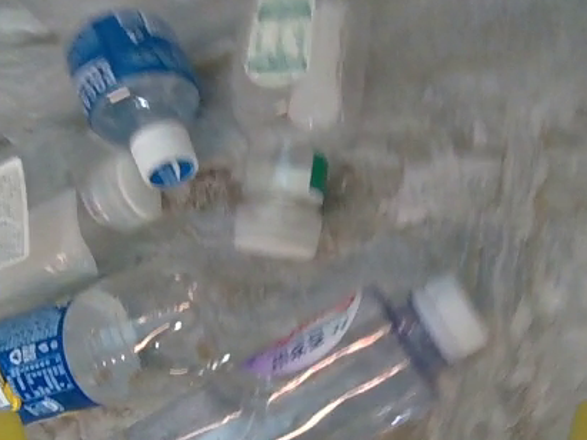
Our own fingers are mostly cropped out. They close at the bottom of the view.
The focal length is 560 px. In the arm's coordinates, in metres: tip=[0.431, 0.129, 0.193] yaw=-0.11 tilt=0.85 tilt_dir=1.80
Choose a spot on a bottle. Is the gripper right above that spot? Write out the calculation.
Bottle: pixel (352, 375)
Spot straight below the gripper: (437, 422)
Offset right in the image ≈ -0.024 m
Offset up in the image ≈ 0.018 m
Image right, in the arm's axes = (cos(yaw), sin(yaw)) = (cos(-0.11), sin(-0.11)) = (0.994, -0.110)
Image up, in the arm's axes = (-sin(yaw), cos(yaw)) = (0.110, 0.994)
Move = offset right * image right + offset up * image up = -0.024 * (0.994, -0.110) + 0.018 * (0.110, 0.994) = (-0.022, 0.021) m
Goal = tip + move = (0.431, 0.129) + (-0.022, 0.021) = (0.409, 0.150) m
Length of the move = sqrt((-0.022)^2 + 0.021^2) = 0.030 m
Lined up (within 0.02 m)? 0.030 >= 0.02, so no
